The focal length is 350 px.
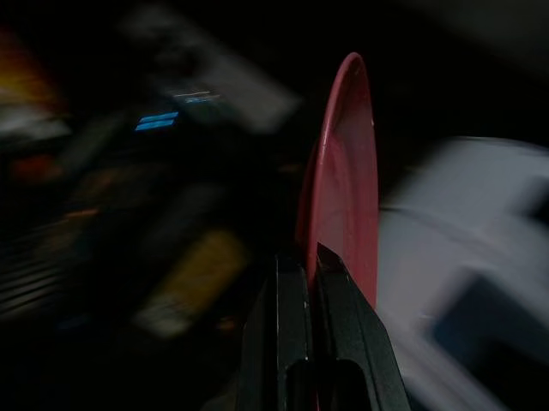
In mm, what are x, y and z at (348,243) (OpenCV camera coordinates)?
(44, 25, 207)

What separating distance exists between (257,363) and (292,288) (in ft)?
0.056

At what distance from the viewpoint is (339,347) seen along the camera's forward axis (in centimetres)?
6.8

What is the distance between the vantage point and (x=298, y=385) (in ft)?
0.221

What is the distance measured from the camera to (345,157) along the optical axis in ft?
0.647

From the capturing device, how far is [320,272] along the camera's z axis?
8.4cm

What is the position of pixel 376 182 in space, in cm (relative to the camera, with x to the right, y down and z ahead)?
(6.6, -1.2, 22.6)

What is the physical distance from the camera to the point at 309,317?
0.072 m

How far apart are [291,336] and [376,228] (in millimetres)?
173

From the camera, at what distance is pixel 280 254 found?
0.088 meters

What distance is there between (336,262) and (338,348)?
25mm

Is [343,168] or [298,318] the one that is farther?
[343,168]

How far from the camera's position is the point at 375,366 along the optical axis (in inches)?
2.63

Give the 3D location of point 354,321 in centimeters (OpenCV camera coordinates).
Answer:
(1.7, 2.5, 7.2)

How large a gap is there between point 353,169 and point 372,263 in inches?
2.63

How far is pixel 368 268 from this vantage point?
8.91 inches

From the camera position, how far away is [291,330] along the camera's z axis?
6.9 cm

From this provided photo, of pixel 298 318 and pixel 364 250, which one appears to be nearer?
pixel 298 318

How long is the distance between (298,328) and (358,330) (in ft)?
0.041

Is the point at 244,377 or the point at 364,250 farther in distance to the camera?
the point at 364,250
